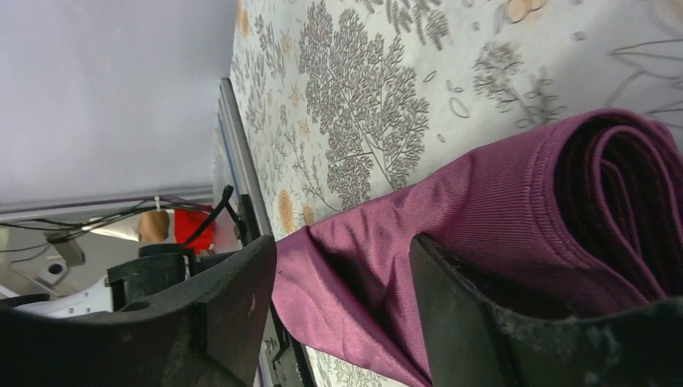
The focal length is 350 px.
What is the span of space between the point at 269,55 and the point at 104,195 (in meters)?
0.53

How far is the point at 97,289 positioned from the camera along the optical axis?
364 millimetres

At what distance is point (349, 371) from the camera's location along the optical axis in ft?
0.77

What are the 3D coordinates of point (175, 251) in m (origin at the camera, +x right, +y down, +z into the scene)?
(-0.176, 0.056, 0.362)

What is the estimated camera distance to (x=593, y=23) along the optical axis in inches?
3.43

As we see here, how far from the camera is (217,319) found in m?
0.08

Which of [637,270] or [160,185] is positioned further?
[160,185]

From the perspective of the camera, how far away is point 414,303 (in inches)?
5.94

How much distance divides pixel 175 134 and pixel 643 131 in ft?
2.09

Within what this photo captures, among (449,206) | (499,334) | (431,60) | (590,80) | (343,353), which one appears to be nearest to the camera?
(499,334)

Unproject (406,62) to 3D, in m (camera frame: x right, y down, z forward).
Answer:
(0.027, -0.059, 0.152)

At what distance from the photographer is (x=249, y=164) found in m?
0.43

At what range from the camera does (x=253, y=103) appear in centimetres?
38.4

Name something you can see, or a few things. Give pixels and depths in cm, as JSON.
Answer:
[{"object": "napkin", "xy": [499, 193], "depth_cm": 9.7}]

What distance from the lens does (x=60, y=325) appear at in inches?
1.59

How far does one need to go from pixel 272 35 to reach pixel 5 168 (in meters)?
0.53

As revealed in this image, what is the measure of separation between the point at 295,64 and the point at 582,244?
0.23 metres

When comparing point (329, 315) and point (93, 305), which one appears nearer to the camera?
point (329, 315)
